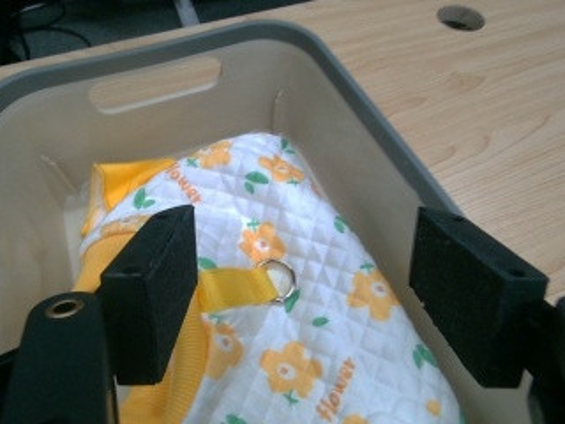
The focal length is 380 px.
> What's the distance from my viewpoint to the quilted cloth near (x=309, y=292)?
20.6 cm.
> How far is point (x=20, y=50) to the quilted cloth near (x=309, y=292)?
156.5 cm.
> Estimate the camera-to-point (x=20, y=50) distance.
130.2 cm.
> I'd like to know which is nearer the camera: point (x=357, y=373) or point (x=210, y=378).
Point (x=210, y=378).
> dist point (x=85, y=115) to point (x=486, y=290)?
23.3 cm.
